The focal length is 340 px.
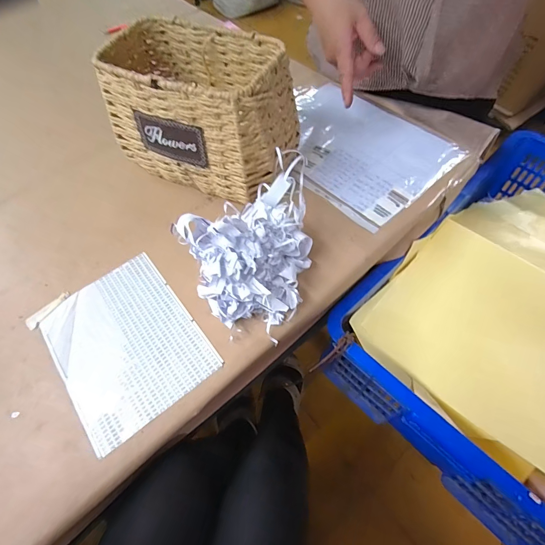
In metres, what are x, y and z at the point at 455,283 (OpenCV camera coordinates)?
(0.310, 0.019, 0.577)

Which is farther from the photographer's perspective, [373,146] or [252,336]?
[373,146]

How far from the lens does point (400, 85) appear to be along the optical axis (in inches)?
22.58

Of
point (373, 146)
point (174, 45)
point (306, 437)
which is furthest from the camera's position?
point (306, 437)

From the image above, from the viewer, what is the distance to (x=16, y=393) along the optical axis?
0.387 m

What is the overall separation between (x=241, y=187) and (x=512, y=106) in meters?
1.524

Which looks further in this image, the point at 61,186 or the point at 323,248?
the point at 61,186

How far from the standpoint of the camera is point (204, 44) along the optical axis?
46.5 centimetres

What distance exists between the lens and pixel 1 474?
338mm

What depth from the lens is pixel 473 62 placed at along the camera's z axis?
0.538m

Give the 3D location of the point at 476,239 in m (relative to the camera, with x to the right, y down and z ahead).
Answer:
(0.344, -0.055, 0.574)

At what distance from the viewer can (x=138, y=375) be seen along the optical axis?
0.390 m

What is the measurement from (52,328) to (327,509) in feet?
2.938

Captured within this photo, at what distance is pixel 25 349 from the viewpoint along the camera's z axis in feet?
1.357

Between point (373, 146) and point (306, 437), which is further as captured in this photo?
point (306, 437)

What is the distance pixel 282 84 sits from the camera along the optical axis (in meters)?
0.422

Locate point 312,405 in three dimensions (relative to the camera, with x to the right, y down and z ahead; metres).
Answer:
(0.114, 0.382, 0.979)

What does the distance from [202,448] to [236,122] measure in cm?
39.5

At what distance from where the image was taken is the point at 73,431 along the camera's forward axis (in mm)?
360

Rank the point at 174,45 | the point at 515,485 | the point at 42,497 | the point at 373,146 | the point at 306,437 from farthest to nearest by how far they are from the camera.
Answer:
1. the point at 306,437
2. the point at 373,146
3. the point at 174,45
4. the point at 515,485
5. the point at 42,497

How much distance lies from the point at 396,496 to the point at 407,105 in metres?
0.974

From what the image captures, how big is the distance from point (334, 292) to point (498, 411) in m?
0.300

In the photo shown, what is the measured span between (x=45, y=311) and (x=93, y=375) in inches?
4.69
